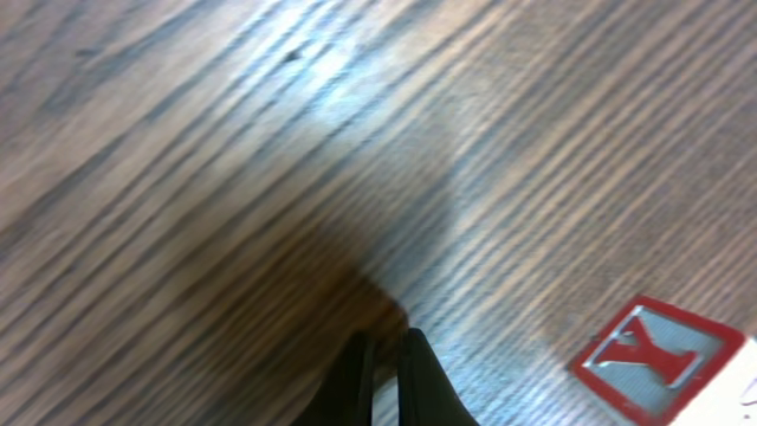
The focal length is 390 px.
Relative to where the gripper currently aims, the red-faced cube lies 2.7 inches to the right and 0.0 inches down.
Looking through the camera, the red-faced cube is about 3.6 inches away.
